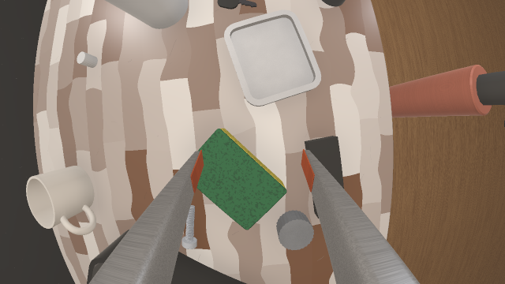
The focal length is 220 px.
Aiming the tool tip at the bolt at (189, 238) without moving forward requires 76 mm left and 136 mm down.
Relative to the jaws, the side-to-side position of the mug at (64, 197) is 230 mm left.
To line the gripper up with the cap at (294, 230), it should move 47 mm right and 112 mm down.
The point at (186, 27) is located 192 mm from the end effector's fingertips.
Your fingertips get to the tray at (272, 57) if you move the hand 23 mm right, 56 mm up and 123 mm forward.
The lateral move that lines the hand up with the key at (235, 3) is 20 mm left.
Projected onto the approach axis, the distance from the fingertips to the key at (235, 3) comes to 152 mm.
